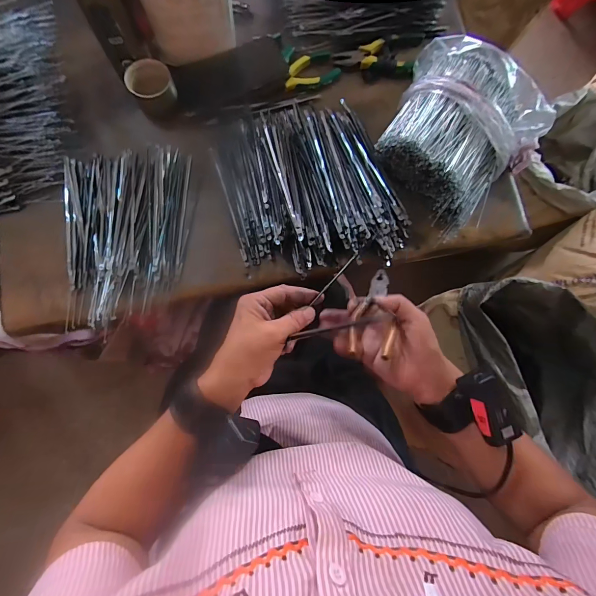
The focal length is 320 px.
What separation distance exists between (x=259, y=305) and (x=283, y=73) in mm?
403

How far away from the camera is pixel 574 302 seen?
606 mm

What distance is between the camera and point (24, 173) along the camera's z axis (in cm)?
45.0

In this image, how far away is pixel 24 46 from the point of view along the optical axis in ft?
1.473

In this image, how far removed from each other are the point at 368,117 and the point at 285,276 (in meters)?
0.295

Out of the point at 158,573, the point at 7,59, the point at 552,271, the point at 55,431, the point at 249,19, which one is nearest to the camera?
the point at 158,573

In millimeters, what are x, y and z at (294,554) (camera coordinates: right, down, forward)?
(-2, 165, 208)

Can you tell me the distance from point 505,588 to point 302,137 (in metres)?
0.492

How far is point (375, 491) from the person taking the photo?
269 mm

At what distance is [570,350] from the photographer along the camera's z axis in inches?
26.55

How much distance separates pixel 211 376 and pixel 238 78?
464 mm

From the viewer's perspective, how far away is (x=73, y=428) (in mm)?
1025

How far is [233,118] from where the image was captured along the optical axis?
49.6 centimetres

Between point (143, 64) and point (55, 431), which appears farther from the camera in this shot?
point (55, 431)

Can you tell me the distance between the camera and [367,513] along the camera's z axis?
244mm

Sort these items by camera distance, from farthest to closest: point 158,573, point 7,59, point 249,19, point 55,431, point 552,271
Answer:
point 55,431 → point 552,271 → point 249,19 → point 7,59 → point 158,573

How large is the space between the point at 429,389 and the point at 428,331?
0.062 meters

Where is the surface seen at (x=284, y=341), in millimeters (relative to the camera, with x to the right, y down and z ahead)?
(-14, 43, 317)

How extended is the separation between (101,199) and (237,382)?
34.8 centimetres

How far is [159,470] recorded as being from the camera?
0.973ft

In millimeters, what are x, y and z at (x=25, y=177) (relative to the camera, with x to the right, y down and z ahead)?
(-383, -169, 453)

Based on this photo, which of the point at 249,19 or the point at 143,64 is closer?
the point at 143,64

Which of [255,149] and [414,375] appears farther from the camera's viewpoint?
[255,149]
